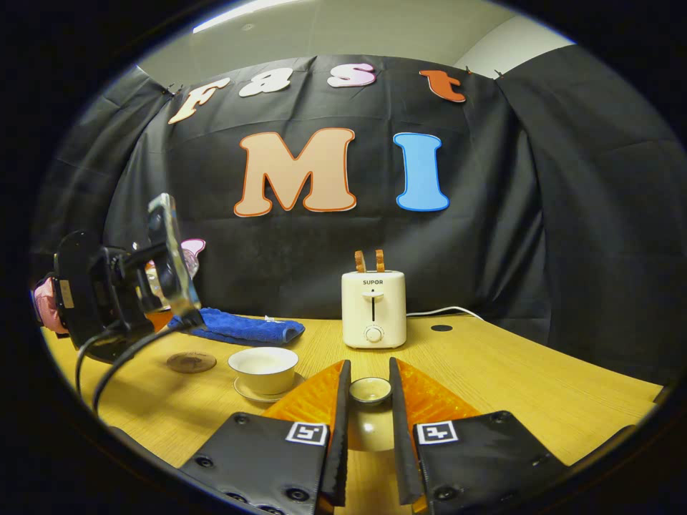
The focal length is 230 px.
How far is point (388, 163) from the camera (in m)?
0.668
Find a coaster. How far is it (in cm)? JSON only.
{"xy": [259, 398], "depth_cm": 20.3}
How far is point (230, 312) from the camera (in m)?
0.672
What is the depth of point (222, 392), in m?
0.207
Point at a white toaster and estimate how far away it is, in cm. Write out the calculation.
Location: (373, 301)
Opposite edges: (342, 310), (405, 308)
Span in pixels = √((405 - 342)² + (310 - 308)²) = 63 px
Actual span ≈ 12.2 cm
Distance from the camera = focal length · actual span / span in pixels = 230 · 12.2 / 63 = 44.5 cm
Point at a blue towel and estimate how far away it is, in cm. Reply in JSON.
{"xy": [233, 330], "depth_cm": 40.9}
